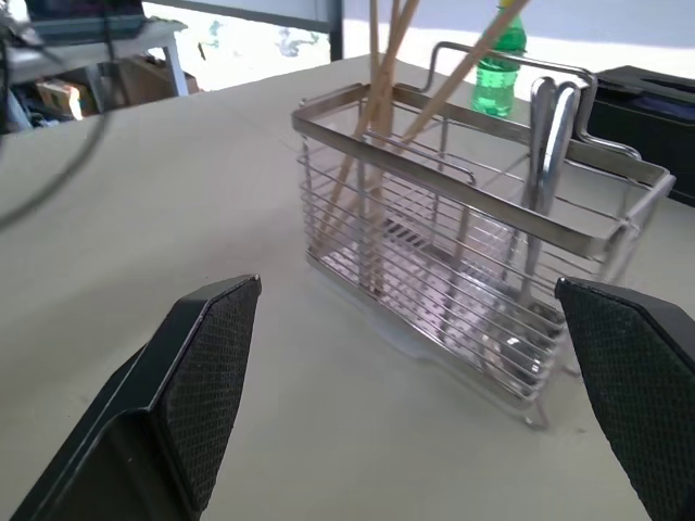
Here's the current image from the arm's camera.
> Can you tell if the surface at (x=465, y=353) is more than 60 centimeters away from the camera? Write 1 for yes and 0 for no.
0
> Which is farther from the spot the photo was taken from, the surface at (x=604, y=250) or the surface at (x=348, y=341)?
the surface at (x=348, y=341)
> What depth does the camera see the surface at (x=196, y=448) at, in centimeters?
6.6 centimeters
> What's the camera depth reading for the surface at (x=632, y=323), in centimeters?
7.4 centimeters
